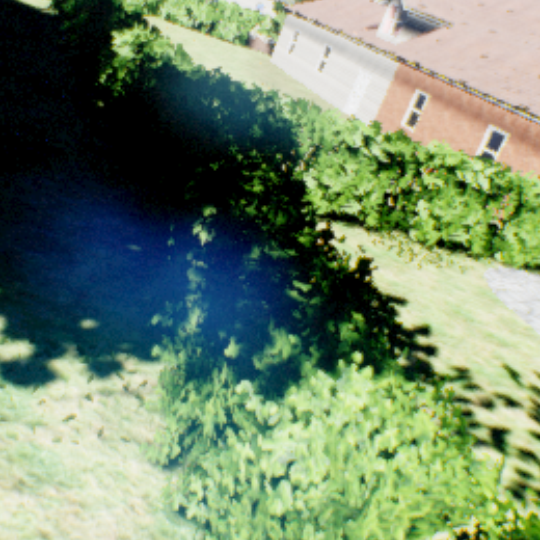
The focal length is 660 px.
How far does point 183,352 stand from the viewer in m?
6.34

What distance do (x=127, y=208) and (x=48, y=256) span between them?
2656mm

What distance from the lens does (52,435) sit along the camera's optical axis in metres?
5.97

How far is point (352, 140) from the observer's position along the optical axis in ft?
45.1

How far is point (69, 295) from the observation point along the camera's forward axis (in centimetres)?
802

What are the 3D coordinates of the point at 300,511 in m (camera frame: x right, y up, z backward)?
(0.14, -1.26, -3.80)

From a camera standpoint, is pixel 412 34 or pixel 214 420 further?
pixel 412 34

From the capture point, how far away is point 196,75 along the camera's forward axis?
1291 centimetres

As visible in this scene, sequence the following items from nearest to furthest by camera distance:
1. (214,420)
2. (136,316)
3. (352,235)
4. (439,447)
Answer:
(439,447)
(214,420)
(136,316)
(352,235)

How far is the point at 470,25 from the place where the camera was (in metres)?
28.4

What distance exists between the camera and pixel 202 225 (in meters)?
6.45

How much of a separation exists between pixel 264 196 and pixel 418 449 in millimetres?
4051

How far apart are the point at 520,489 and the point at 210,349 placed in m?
4.53

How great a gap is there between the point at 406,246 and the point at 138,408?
9.73 m

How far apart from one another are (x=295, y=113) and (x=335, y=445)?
11432 mm

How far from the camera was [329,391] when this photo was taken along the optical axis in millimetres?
3920

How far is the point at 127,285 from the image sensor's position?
8806 millimetres

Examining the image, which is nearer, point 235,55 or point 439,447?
point 439,447

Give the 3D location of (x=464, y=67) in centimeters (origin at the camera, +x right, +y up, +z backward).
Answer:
(729, 779, -2503)

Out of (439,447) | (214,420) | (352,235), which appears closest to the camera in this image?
(439,447)

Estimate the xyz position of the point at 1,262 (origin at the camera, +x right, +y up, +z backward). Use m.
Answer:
(-3.35, 0.12, -8.05)

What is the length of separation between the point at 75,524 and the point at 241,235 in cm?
266

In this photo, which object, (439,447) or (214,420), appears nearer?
(439,447)
